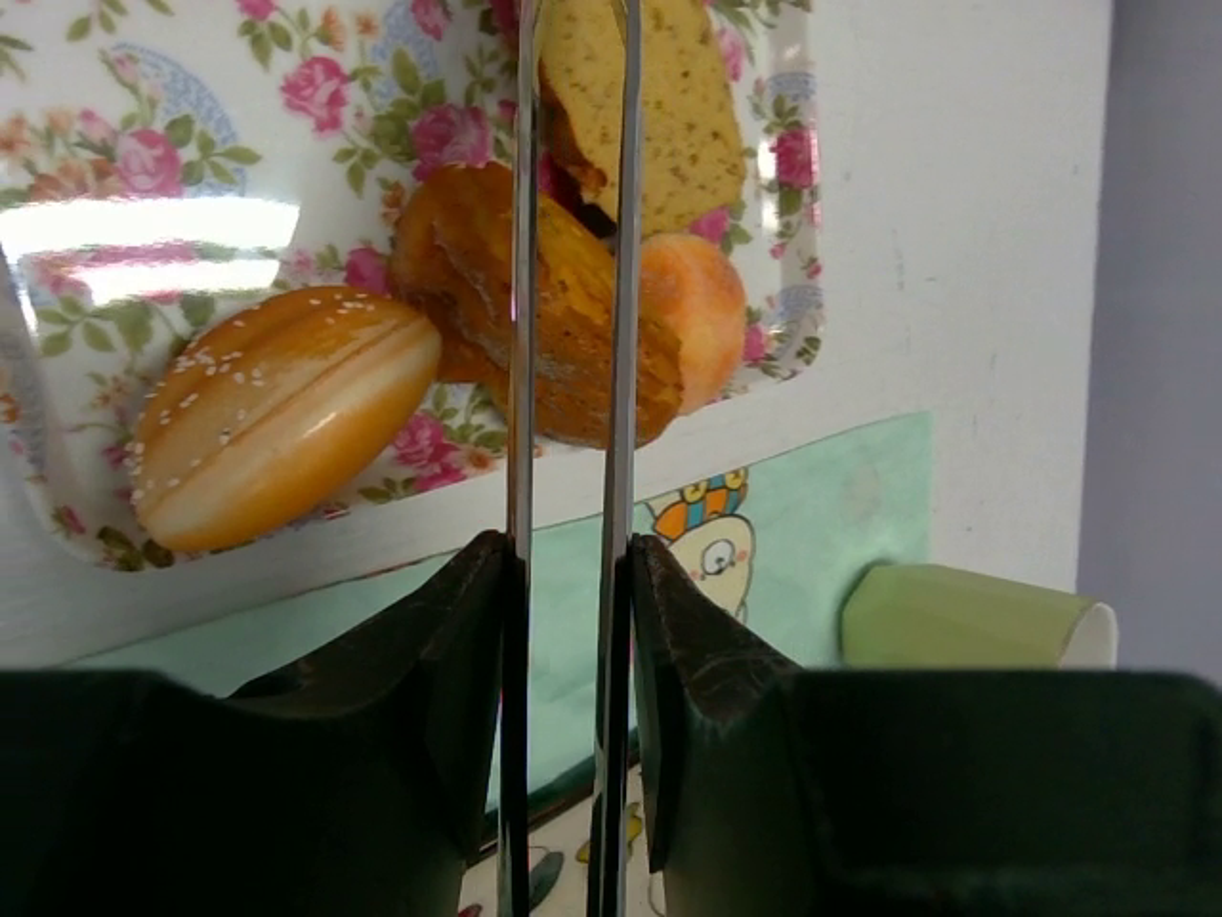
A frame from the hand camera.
Pushing the pale green cup rightward: does that bring it nearer the image centre?
[a] no
[b] yes
a
Which way should the camera turn, right or left, for the pale green cup to leave the frame before whatever is at the centre of the current view does?
[a] left
[b] right
a
